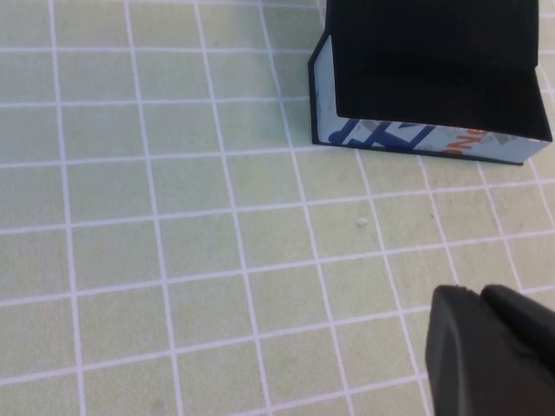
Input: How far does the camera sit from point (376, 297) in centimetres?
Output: 33 cm.
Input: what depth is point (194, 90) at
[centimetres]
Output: 35 cm.
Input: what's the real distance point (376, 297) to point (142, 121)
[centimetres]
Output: 19 cm.
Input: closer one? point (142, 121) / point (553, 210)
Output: Point (142, 121).
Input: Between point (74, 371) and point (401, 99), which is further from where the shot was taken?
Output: Point (401, 99).
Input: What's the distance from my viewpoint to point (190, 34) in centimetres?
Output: 37 cm.
